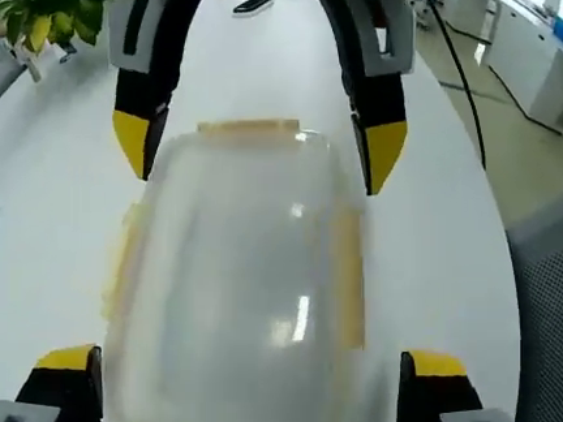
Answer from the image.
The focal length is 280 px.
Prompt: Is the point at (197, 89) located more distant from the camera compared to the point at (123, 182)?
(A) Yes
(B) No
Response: A

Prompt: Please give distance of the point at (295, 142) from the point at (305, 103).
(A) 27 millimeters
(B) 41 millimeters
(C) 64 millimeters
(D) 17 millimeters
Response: C

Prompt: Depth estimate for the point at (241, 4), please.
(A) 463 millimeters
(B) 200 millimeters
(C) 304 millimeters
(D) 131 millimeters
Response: A

